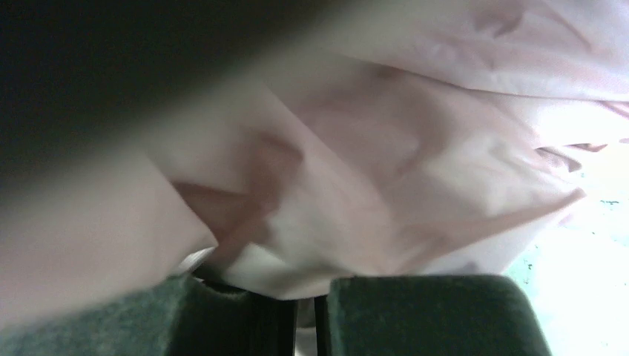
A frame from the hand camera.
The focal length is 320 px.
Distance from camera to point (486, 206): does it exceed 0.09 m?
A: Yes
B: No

A

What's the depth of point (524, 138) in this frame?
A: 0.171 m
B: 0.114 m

B

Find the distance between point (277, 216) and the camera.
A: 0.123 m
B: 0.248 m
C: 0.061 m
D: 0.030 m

A

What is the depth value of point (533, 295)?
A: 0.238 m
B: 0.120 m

B

